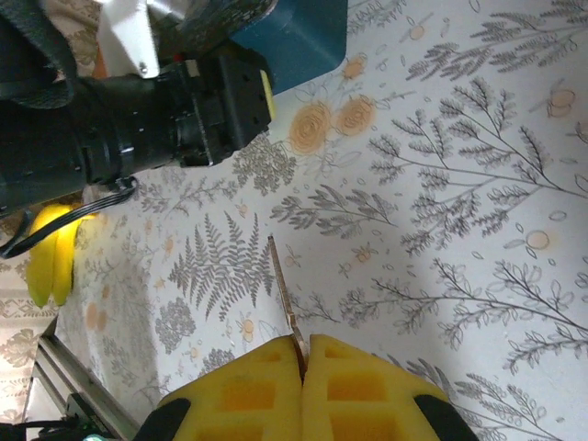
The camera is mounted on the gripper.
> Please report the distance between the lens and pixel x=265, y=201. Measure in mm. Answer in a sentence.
The image puts pixel x=265, y=201 at a depth of 302 mm.
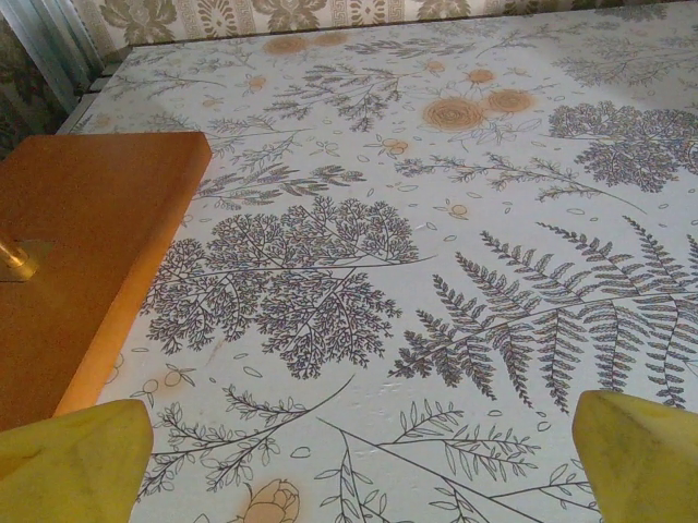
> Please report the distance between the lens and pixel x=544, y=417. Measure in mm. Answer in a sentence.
The image puts pixel x=544, y=417 at a depth of 153 mm.
